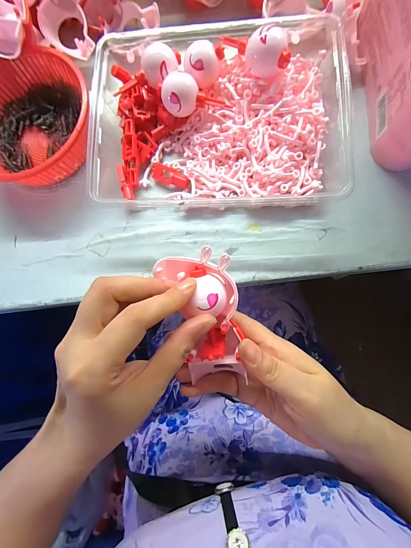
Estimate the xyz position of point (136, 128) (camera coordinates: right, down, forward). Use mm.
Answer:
(-69, -146, 258)

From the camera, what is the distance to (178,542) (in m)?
0.191

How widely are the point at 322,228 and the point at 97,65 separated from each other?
257mm

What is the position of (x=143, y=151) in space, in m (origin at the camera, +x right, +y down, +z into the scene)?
(-0.062, -0.123, 0.258)

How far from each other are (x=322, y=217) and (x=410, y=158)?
0.082 m

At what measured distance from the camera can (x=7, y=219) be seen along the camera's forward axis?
276mm

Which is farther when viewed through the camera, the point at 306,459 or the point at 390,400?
the point at 390,400

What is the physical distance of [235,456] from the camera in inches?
11.52

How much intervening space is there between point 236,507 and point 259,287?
20.4 centimetres

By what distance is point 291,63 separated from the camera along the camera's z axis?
0.761 ft

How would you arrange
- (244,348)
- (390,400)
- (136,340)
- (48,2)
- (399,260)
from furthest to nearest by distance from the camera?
(390,400) > (48,2) > (399,260) > (244,348) > (136,340)

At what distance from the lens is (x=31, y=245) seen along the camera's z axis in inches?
10.64

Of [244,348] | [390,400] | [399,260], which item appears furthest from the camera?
[390,400]

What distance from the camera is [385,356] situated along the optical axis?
85.9 centimetres

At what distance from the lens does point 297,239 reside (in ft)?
0.800

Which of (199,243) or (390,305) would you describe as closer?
(199,243)

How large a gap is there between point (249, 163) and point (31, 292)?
0.828 feet

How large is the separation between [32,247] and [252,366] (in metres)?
0.251

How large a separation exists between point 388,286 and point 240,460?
84.6cm

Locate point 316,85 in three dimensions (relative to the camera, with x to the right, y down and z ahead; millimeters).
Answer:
(101, -171, 233)

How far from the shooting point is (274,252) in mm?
245

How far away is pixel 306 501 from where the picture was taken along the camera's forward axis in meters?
0.202

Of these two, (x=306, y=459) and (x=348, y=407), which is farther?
(x=306, y=459)
